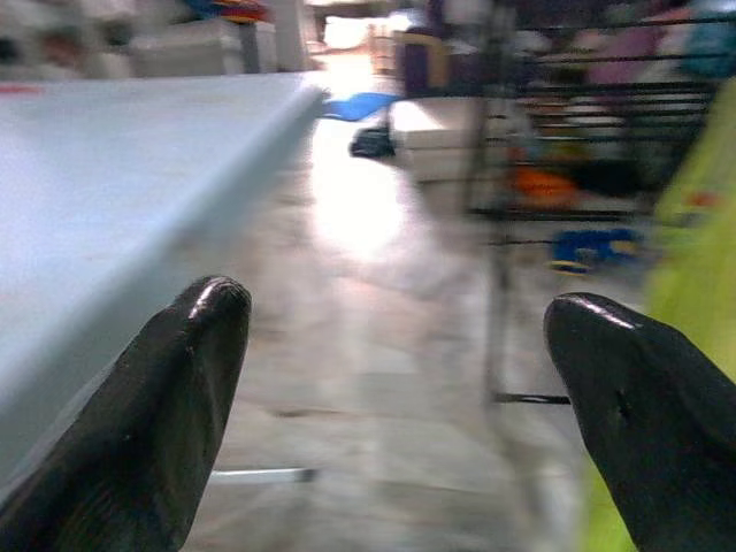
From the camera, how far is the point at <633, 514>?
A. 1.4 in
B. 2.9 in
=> B
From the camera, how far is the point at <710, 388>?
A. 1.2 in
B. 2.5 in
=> B
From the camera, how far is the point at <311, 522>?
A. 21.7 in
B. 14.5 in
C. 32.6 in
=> C
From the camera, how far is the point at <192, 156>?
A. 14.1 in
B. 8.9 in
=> A
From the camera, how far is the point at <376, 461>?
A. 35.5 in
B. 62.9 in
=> A
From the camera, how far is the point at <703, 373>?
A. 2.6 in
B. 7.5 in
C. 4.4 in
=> A
